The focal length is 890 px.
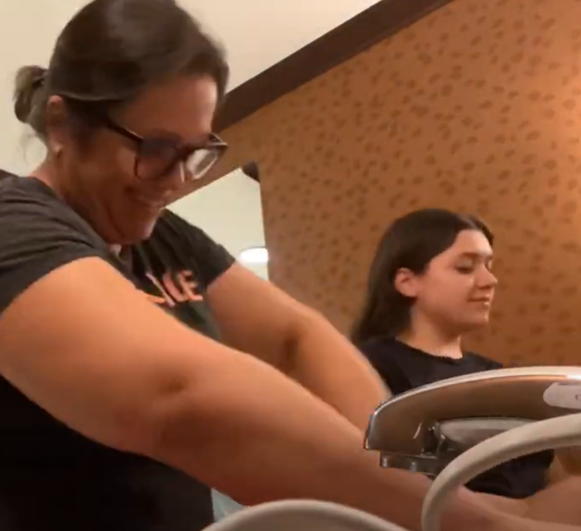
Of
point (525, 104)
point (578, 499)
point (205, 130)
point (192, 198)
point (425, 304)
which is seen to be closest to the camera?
point (578, 499)

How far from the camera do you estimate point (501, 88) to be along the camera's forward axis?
205cm

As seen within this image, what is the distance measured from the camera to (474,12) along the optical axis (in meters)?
2.15

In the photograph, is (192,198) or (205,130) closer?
(205,130)

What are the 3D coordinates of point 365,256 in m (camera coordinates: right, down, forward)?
(0.19, -0.02, 2.21)

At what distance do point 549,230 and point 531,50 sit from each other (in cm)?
43

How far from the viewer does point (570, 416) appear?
0.34m

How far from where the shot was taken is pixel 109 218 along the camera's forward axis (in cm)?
81

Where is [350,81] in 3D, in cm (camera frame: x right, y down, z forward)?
(16, -49, 236)

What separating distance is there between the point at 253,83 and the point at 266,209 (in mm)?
349

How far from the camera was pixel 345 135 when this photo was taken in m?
2.34

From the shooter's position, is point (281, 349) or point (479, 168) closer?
point (281, 349)

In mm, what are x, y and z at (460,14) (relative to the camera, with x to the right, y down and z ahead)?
(417, -617, 2174)

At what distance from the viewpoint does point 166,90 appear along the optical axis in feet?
2.58

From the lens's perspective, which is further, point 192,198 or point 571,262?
point 192,198

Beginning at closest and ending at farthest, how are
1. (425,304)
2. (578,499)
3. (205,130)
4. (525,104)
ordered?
(578,499) → (205,130) → (425,304) → (525,104)

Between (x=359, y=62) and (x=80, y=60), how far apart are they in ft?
5.40

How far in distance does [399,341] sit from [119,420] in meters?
1.10

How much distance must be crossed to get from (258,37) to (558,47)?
72cm

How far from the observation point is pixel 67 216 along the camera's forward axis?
68cm

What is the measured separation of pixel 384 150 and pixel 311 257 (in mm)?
335

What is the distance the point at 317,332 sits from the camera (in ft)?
2.85

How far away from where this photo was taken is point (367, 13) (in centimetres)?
224
